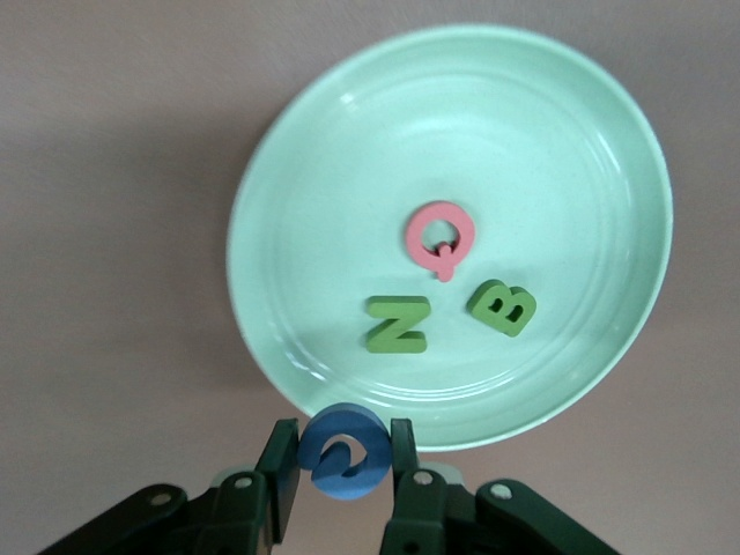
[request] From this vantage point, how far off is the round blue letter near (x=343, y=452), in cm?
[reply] 15.0 centimetres
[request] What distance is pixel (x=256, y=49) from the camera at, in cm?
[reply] 18.0 centimetres
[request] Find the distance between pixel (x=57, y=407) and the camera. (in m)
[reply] 0.234 metres
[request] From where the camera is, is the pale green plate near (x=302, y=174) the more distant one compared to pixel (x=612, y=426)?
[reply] nope
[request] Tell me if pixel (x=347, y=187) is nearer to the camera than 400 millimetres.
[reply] yep
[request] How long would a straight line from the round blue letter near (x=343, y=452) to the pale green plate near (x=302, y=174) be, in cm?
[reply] 11.4 centimetres
